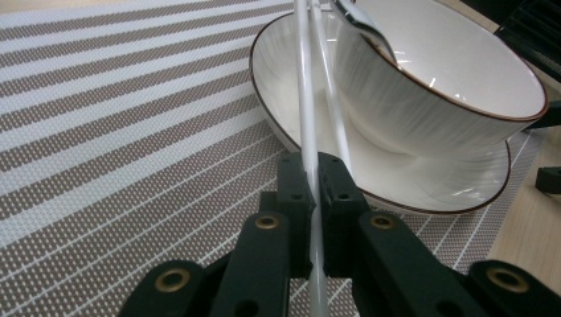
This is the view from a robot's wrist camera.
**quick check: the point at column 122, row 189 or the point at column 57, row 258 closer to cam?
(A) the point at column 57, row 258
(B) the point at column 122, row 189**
(A) the point at column 57, row 258

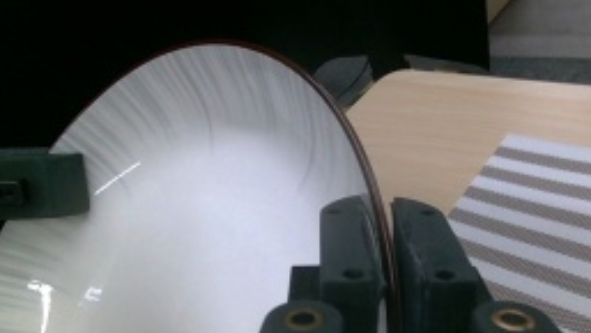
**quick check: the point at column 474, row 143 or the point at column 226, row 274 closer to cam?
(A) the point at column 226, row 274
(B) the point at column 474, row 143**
(A) the point at column 226, row 274

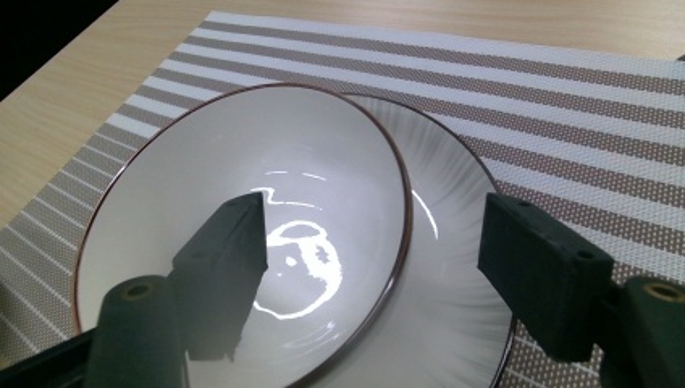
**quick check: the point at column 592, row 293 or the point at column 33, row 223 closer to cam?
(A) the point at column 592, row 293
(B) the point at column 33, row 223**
(A) the point at column 592, row 293

